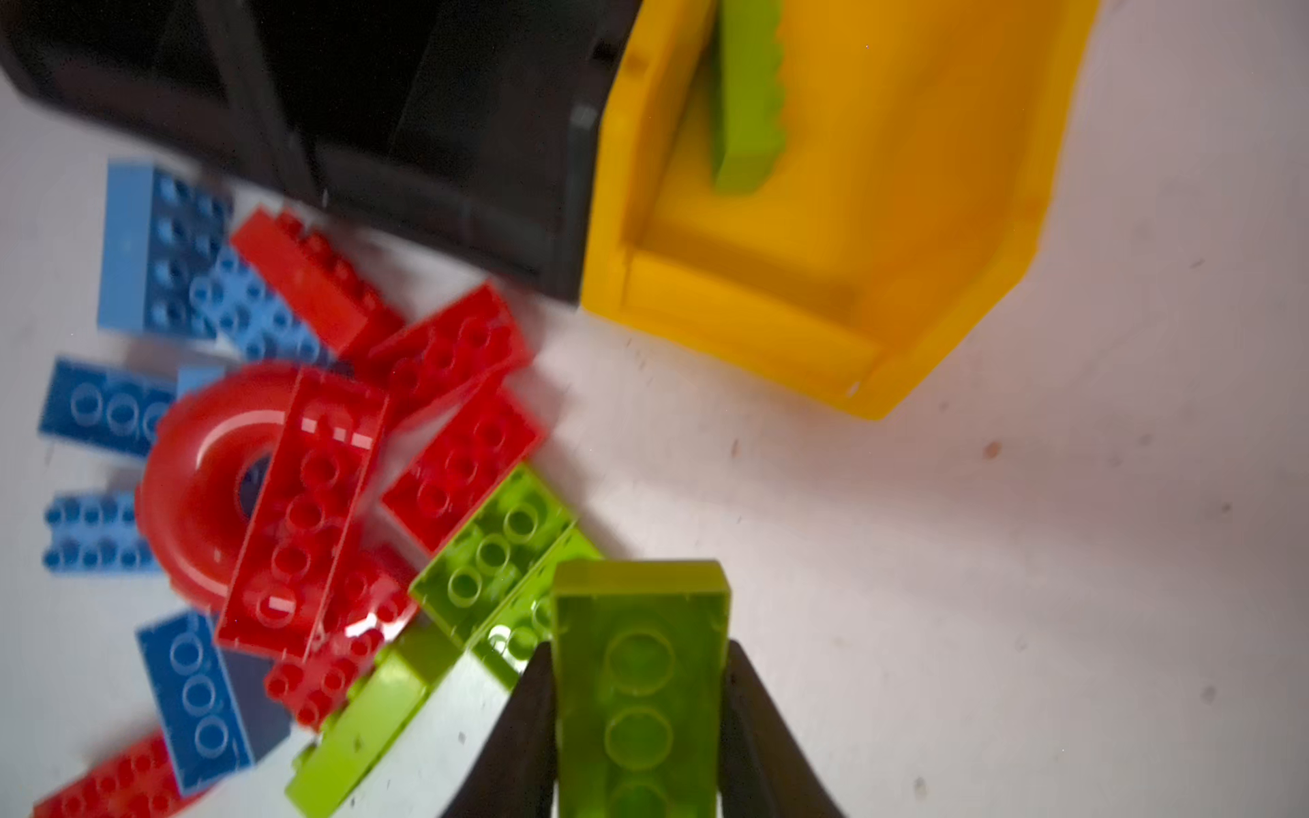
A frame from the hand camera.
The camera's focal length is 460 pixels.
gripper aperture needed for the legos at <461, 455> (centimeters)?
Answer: ~3.1 centimeters.
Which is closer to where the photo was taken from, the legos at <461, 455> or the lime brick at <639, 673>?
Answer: The lime brick.
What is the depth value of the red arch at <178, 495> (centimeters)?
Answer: ~17.0 centimeters.
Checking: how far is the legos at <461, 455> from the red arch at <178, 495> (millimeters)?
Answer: ~101 millimeters.
